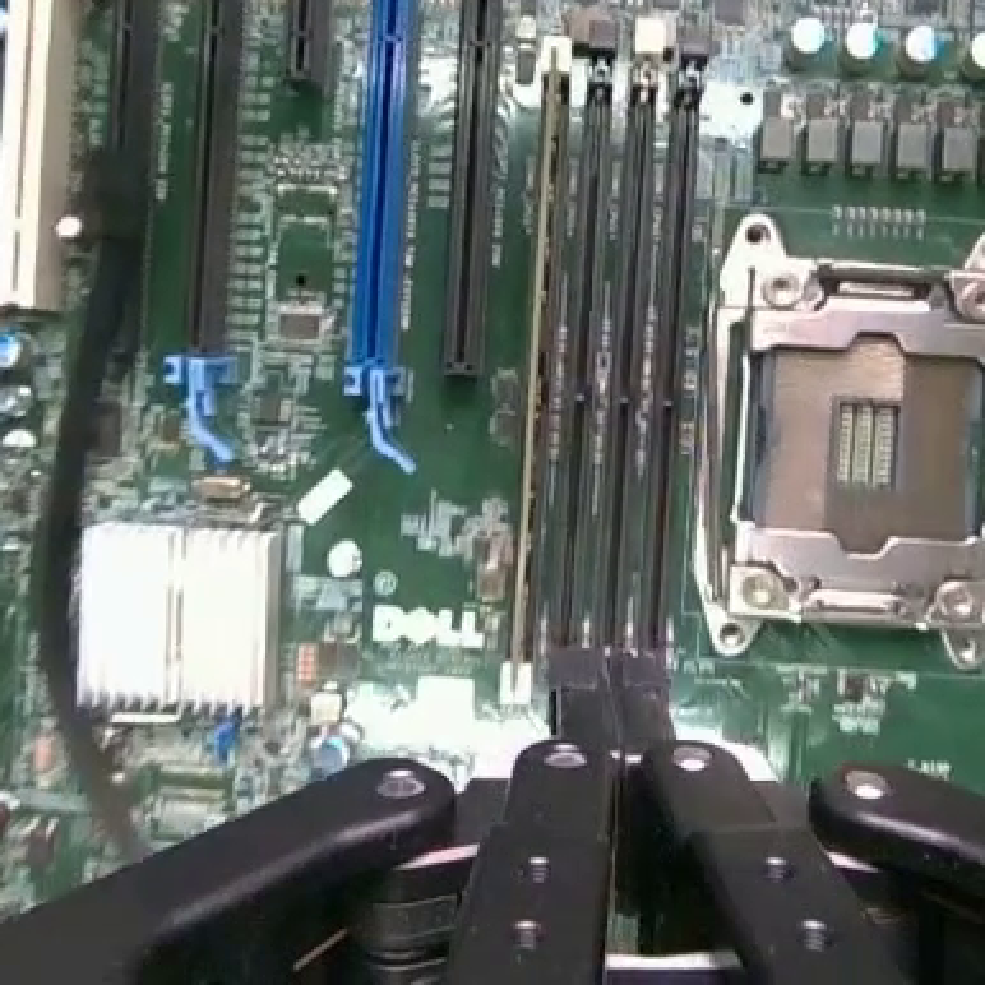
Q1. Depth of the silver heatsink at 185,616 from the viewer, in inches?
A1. 9.1 in

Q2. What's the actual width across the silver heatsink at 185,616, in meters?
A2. 0.046 m

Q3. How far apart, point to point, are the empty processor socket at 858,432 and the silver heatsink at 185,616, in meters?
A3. 0.163 m

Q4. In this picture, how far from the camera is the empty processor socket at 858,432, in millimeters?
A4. 236 mm

